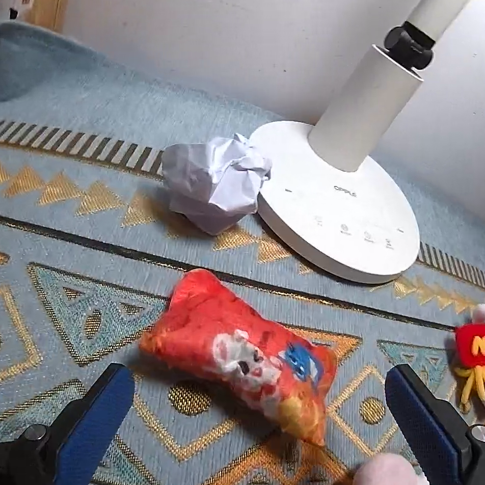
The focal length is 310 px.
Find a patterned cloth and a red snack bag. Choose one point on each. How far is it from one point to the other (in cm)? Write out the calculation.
Patterned cloth: at (6, 264), depth: about 11.6 cm
Red snack bag: at (246, 353), depth: about 11.1 cm
Difference across the image: about 12.3 cm
Depth difference = 11.6 - 11.1 = 0.5 cm
Distance = sqrt(difference across the image^2 + depth difference^2) = sqrt(12.3^2 + 0.5^2) = 12.3 cm
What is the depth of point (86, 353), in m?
0.116
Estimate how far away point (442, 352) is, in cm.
19.9
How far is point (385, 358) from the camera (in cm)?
17.5
